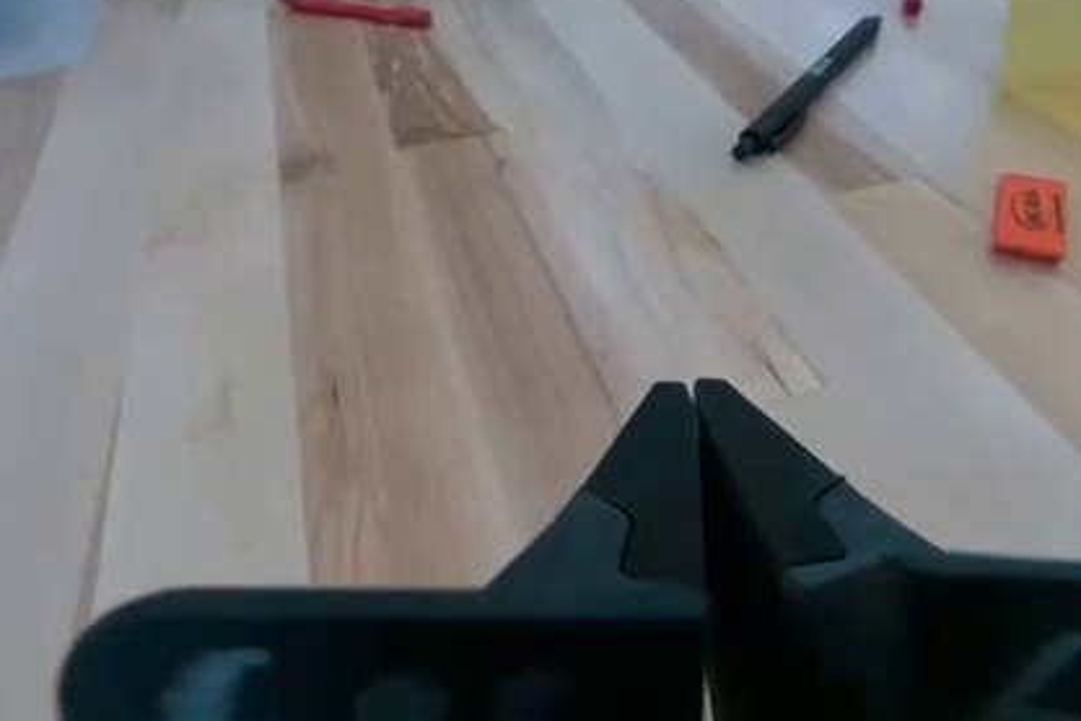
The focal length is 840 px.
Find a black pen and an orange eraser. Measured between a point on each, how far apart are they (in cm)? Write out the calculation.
Black pen: pixel (778, 123), depth: about 31.5 cm
Orange eraser: pixel (1027, 226), depth: about 26.2 cm
Gap in the image plane: about 7.9 cm
Depth gap = 31.5 - 26.2 = 5.3 cm
Total distance = sqrt(gap in the image plane^2 + depth gap^2) = sqrt(7.9^2 + 5.3^2) = 9.5 cm
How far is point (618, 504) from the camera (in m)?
0.071
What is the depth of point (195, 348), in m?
0.237
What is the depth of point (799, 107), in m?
0.327
